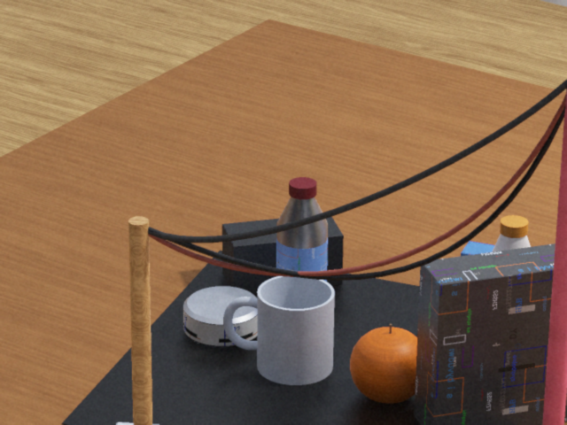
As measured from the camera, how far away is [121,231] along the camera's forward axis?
2.604 metres

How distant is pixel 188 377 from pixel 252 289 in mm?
199

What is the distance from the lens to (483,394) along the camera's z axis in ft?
7.119

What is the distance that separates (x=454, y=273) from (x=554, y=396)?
0.514 ft

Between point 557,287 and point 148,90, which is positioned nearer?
point 557,287

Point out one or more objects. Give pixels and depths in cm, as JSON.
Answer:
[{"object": "can", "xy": [211, 314], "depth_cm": 234.1}]

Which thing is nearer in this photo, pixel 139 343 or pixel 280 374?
pixel 139 343

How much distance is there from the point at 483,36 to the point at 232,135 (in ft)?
7.148

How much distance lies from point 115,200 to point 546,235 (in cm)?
52.8

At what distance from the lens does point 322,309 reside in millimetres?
2249

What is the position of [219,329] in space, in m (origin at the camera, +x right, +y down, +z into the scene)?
(-0.069, 0.126, 2.332)

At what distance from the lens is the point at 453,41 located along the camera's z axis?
194.15 inches

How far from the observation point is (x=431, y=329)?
7.012 feet

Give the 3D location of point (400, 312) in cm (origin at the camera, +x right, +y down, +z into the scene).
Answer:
(13.0, 11.2, 242.2)

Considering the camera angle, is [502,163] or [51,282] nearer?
[51,282]

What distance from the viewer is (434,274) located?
212.0 cm

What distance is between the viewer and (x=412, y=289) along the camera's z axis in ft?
8.112

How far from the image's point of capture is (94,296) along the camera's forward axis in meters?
2.454
